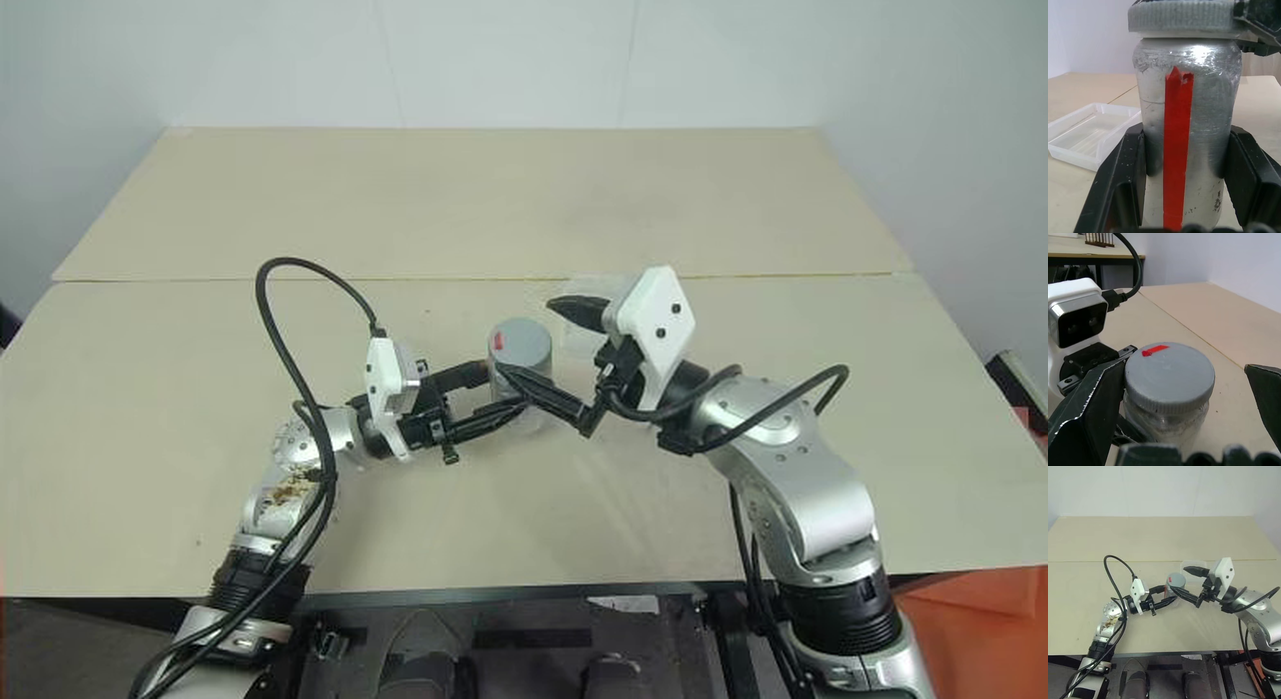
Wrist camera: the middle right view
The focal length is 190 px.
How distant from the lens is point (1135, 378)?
89 millimetres

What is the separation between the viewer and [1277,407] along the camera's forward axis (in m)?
0.07

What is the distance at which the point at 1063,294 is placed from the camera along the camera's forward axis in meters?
0.13

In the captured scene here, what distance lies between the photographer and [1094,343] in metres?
0.18

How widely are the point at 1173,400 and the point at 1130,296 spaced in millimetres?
141

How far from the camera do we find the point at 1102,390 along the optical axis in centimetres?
7.1

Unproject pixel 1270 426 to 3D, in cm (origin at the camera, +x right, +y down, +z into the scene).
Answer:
(4.5, 3.3, 7.9)

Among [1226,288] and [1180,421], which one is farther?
[1226,288]

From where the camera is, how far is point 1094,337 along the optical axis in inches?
6.97

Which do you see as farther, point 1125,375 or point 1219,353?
point 1219,353

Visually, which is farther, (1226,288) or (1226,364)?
(1226,288)

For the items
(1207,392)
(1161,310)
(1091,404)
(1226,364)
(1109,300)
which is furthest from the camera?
(1161,310)

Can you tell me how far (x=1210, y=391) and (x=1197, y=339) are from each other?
353mm

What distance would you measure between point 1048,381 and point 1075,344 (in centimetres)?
4.5

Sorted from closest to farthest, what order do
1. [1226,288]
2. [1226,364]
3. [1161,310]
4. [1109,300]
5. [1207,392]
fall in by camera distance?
1. [1207,392]
2. [1109,300]
3. [1226,364]
4. [1161,310]
5. [1226,288]

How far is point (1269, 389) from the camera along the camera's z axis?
7.8 cm

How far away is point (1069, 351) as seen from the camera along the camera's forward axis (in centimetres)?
16.7

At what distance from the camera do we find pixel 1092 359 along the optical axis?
164 mm

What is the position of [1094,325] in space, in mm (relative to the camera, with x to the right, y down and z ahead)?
(-56, -19, 158)

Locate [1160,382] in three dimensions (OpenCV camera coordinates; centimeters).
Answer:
(-0.1, 1.5, 8.8)

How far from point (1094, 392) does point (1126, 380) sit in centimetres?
2.5

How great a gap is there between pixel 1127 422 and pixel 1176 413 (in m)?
0.05

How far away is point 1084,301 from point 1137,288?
0.07 metres
